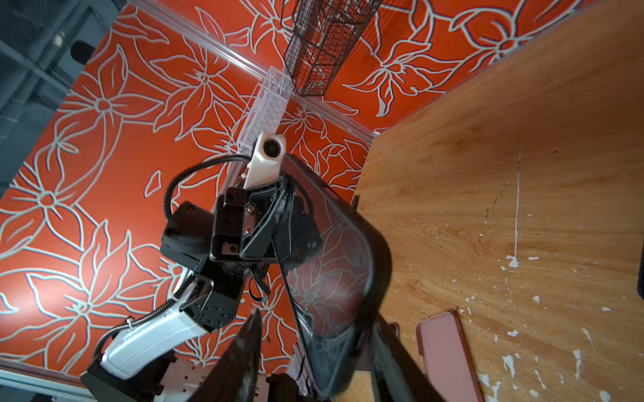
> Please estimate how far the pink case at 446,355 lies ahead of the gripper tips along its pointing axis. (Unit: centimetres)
Approx. 12.0 cm.
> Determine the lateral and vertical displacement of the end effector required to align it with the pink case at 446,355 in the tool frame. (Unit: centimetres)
You'd move 18.3 cm to the right and 23.7 cm down.
